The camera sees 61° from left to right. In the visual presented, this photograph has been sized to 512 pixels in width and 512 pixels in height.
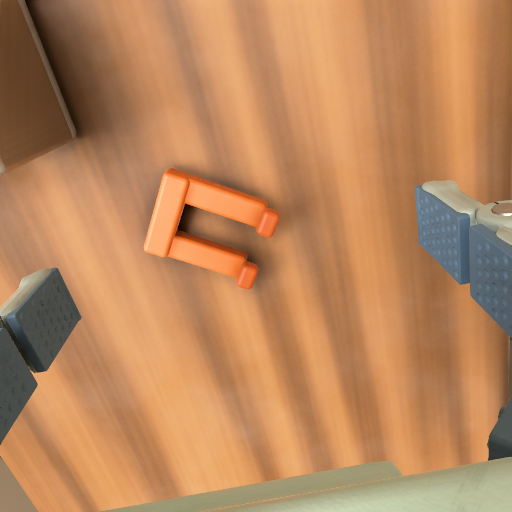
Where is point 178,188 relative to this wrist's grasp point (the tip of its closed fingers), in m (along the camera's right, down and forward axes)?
(-0.035, -0.036, 0.066)

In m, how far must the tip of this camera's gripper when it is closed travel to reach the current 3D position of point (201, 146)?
0.096

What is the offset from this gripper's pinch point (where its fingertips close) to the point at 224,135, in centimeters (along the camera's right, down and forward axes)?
(-1.0, -6.5, 6.9)

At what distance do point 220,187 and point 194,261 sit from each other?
0.154ft

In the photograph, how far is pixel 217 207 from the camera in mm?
244

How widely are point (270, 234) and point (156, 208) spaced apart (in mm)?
64

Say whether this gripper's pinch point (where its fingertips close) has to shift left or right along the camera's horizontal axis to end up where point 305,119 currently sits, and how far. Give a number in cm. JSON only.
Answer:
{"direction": "right", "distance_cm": 3.3}

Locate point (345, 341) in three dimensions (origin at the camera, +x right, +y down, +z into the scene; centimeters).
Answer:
(6.1, 5.8, 29.7)

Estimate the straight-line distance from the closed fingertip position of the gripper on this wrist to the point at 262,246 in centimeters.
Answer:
9.7

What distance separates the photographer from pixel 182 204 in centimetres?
24.1

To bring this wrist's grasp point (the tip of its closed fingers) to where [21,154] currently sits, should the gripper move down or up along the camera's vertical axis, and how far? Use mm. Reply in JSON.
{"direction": "up", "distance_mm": 41}

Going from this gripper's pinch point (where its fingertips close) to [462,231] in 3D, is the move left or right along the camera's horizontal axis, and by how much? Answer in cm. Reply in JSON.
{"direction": "right", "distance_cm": 6.9}

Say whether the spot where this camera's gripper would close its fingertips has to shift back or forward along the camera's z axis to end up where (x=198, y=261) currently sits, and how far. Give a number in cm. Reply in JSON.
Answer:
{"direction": "forward", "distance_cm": 8.8}

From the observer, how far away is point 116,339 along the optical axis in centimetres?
29.6

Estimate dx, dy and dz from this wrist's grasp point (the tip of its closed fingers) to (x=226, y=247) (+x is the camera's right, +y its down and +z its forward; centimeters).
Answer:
(-1.1, -0.5, 9.2)

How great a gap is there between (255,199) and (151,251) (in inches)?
2.63

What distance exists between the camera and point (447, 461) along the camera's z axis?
346 millimetres

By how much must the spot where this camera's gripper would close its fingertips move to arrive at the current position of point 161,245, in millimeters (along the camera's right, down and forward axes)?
(-47, -6, 80)

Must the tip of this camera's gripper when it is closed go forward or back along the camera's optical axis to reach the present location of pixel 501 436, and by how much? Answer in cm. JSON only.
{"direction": "back", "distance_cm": 10.6}

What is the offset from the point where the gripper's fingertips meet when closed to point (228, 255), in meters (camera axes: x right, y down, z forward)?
(-0.009, 0.000, 0.087)
